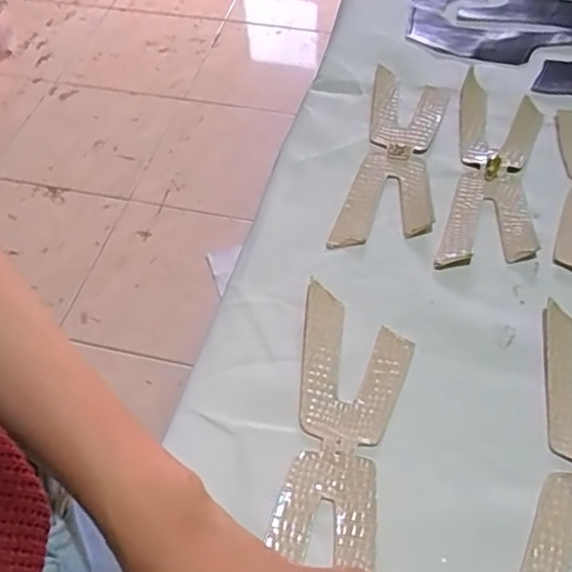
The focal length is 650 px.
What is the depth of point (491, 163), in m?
0.577
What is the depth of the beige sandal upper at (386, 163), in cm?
59.8
